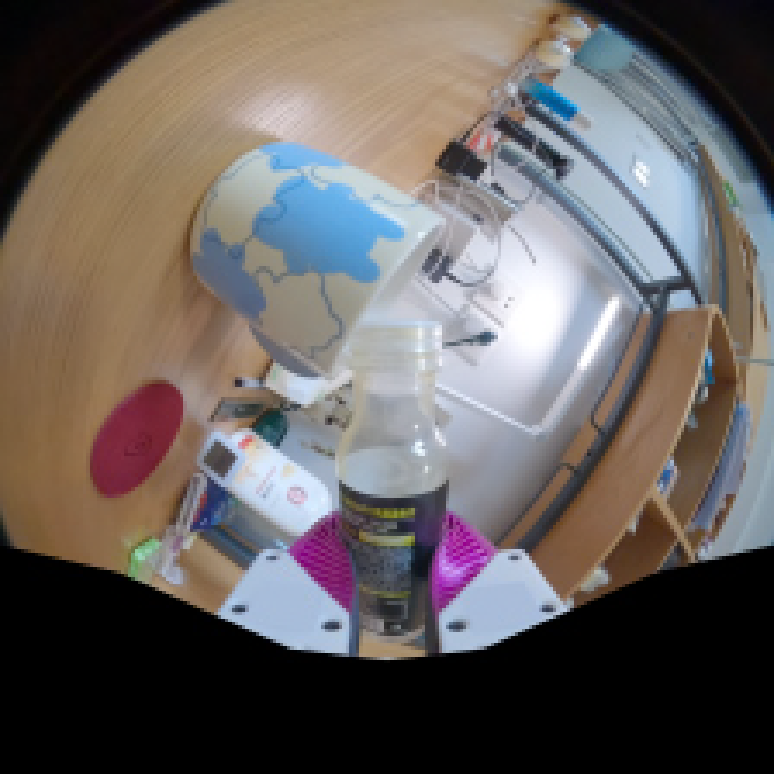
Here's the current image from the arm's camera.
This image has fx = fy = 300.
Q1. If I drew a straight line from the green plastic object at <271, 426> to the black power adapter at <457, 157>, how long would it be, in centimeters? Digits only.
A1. 44.7

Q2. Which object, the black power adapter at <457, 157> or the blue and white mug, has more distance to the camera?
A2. black power adapter

